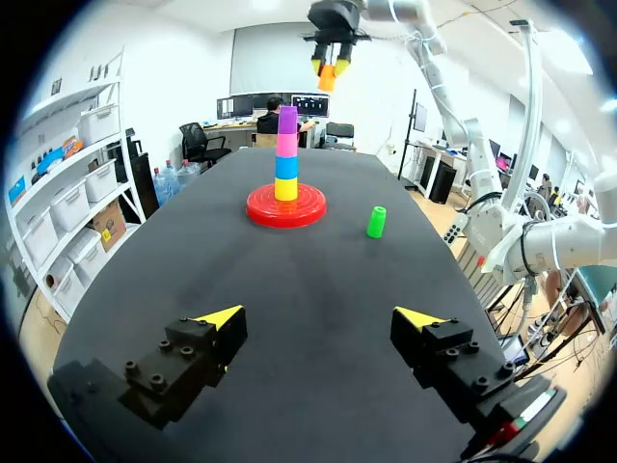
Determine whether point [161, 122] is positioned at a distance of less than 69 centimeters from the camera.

no

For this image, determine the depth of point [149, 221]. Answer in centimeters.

35

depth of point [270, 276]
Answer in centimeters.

27

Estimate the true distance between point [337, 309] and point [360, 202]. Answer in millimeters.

315

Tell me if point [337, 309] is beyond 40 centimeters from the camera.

no

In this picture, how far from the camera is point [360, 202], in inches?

19

